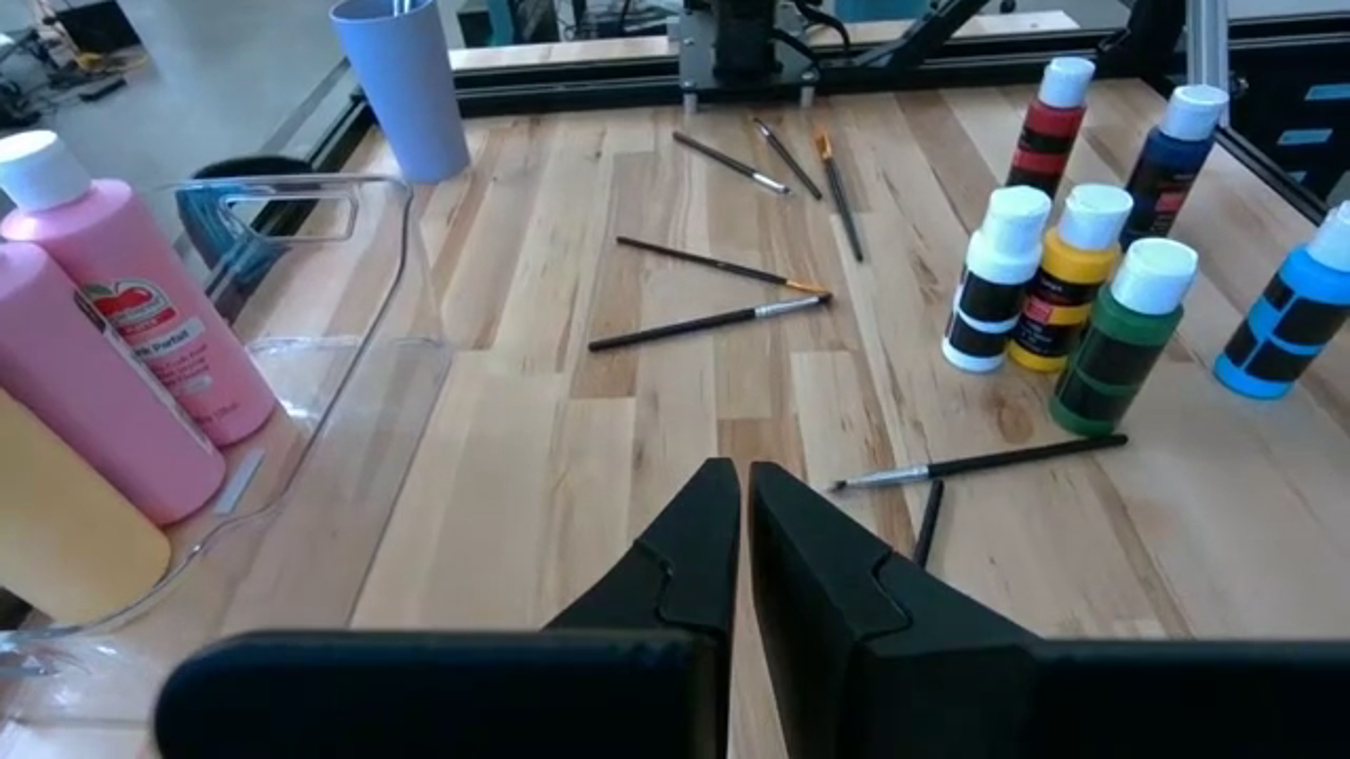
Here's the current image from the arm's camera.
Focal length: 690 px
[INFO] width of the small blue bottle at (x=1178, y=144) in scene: 33 mm
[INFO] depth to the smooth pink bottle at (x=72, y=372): 272 mm
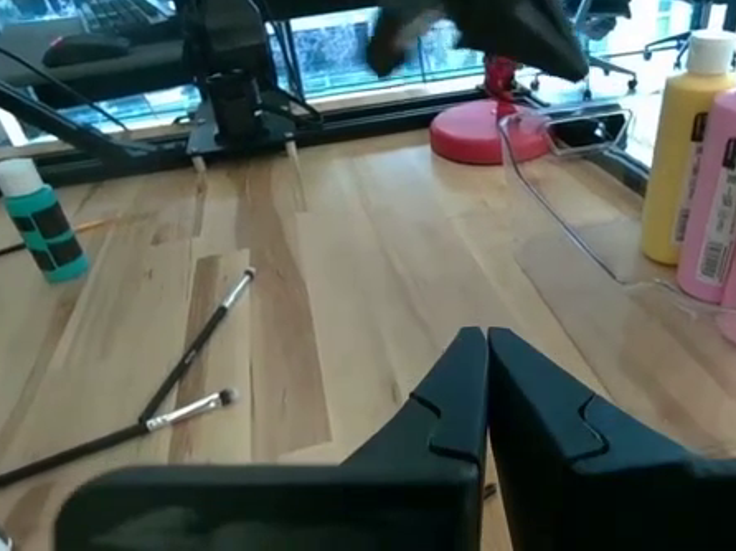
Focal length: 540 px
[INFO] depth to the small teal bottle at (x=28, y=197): 405 mm
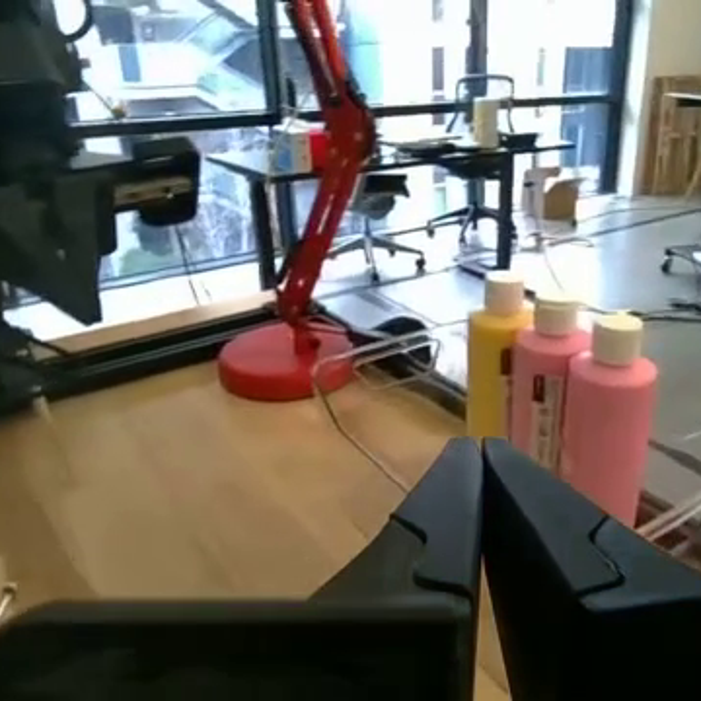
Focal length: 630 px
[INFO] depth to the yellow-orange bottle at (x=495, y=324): 424 mm
